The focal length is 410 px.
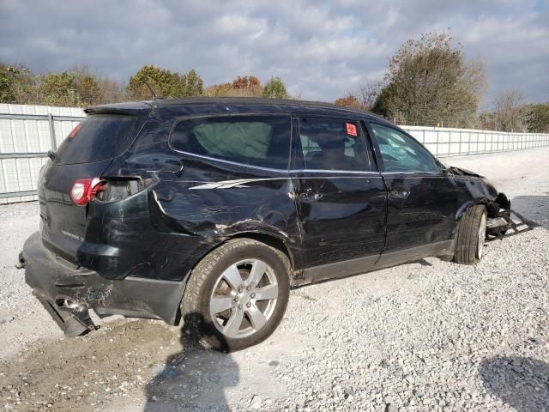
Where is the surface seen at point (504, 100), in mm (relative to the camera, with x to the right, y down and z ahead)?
(27880, -12720, 50125)

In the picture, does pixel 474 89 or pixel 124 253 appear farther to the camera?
pixel 474 89

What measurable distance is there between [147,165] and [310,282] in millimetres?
1670

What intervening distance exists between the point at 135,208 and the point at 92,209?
0.29 m

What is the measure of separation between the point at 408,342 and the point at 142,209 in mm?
2218

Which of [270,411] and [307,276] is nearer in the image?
[270,411]

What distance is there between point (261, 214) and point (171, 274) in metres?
0.76

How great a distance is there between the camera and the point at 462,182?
460 cm

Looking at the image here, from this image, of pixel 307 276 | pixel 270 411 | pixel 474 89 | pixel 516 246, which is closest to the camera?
pixel 270 411

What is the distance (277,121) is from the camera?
3.39 m

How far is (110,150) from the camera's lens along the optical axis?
9.28ft

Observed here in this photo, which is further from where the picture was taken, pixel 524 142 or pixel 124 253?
pixel 524 142

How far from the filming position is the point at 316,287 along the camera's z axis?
4297mm

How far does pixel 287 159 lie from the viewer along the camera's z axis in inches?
130

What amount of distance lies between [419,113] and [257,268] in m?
29.3

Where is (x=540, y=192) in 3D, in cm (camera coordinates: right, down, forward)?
(654, -33, 1017)

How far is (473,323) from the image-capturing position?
11.4 feet

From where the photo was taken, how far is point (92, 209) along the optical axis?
269 centimetres

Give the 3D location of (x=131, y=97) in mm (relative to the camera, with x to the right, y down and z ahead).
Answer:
(-5106, -3880, 14805)

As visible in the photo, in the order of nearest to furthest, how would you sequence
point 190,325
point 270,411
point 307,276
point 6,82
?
point 270,411, point 190,325, point 307,276, point 6,82

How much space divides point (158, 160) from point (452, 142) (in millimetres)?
24930

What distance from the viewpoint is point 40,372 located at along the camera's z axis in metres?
2.83

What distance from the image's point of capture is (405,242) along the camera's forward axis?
4062 millimetres
